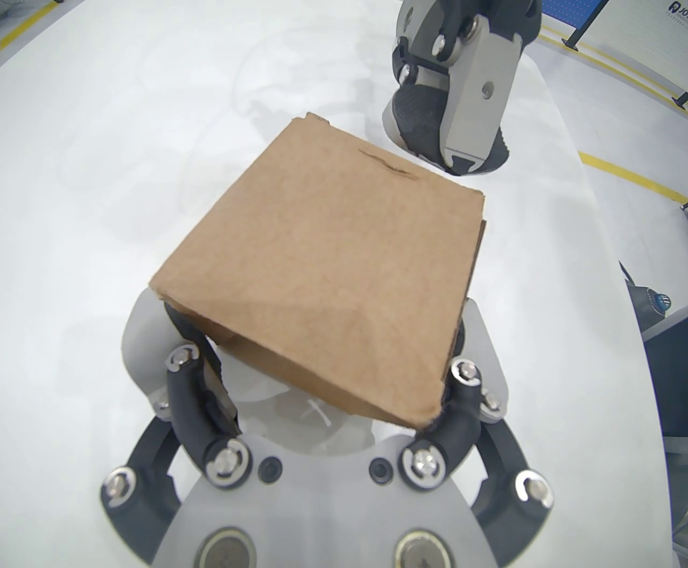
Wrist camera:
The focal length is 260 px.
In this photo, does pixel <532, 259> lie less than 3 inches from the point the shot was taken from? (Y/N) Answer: N
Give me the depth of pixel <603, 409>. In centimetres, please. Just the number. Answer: 17.4
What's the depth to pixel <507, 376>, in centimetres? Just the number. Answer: 16.5
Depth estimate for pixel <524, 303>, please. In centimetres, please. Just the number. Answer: 19.3
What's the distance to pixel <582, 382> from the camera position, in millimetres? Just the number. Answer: 179
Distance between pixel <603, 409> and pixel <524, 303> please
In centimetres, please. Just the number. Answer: 9.0
